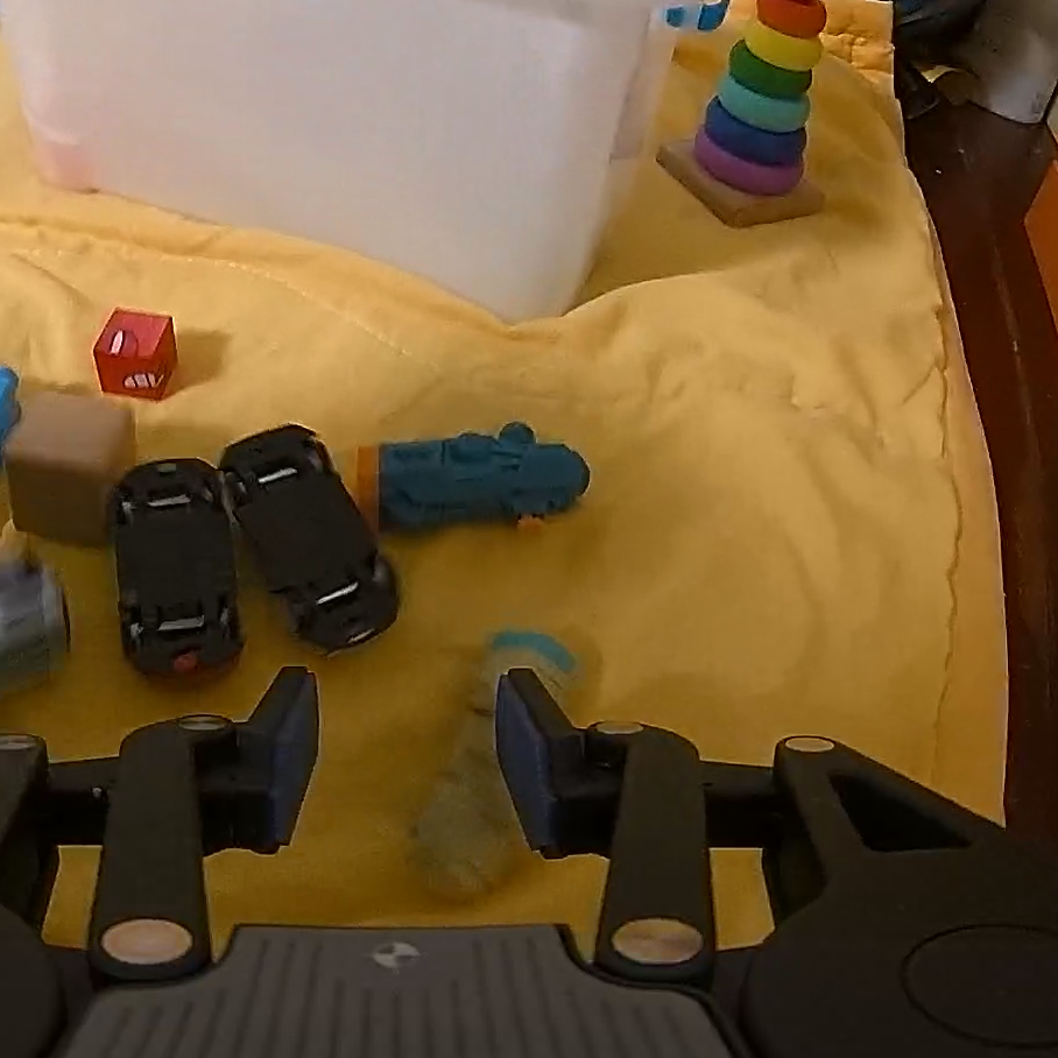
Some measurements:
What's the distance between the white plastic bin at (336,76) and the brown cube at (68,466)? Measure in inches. approx. 5.4 inches
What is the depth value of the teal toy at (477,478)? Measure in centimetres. approx. 23.0 centimetres
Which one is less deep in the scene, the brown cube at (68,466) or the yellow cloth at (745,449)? the brown cube
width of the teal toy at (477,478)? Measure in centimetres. approx. 2.5 centimetres
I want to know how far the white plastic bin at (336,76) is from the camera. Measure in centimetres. approx. 23.9 centimetres
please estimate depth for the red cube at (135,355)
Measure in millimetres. approx. 252 millimetres
